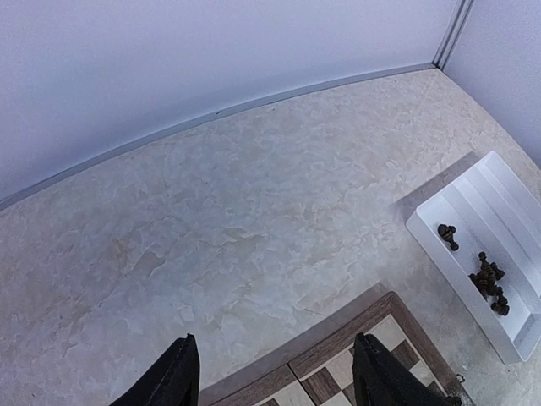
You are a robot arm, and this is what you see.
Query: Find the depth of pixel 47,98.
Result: about 32.0 cm
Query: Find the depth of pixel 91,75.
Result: about 33.8 cm
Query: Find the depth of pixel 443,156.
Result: about 46.6 cm
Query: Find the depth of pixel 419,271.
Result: about 34.8 cm
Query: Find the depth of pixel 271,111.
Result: about 48.8 cm
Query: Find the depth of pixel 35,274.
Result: about 30.5 cm
